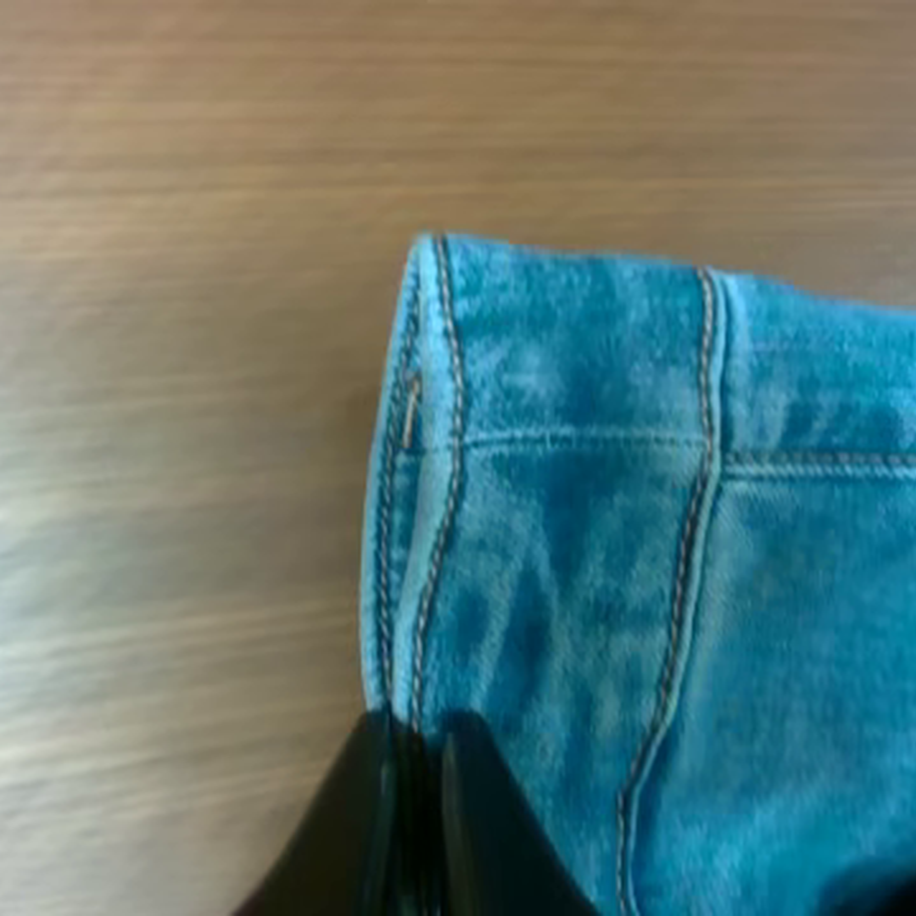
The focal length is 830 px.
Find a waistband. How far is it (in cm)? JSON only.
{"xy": [589, 352], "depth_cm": 13.4}
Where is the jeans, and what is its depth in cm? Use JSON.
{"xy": [802, 545], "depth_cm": 14.1}
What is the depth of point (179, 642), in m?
0.128
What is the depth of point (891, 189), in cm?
16.4
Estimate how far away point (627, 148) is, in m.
0.152
